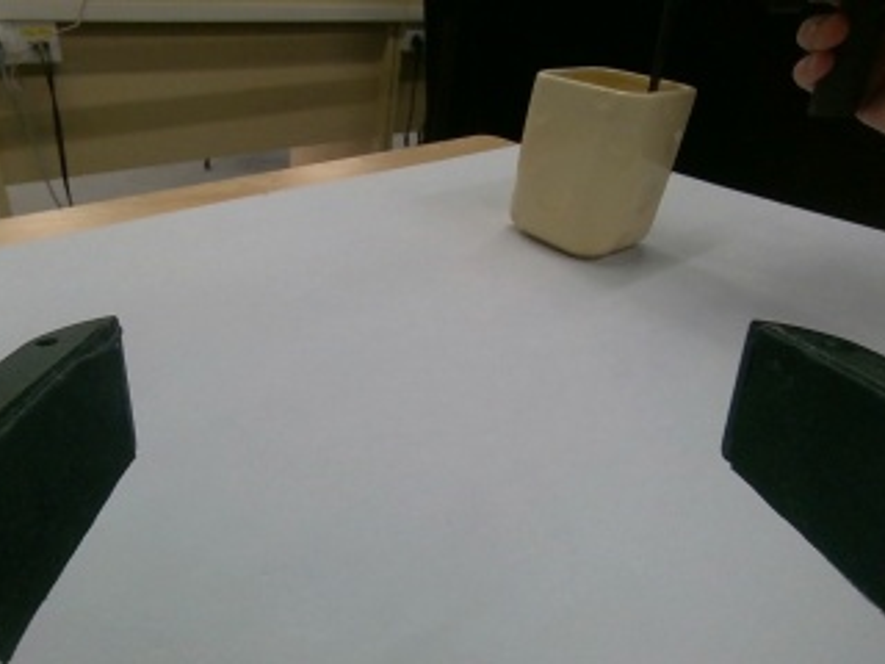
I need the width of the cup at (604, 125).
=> I'd estimate 0.10 m.
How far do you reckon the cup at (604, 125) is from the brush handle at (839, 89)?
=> They're about 0.13 m apart.
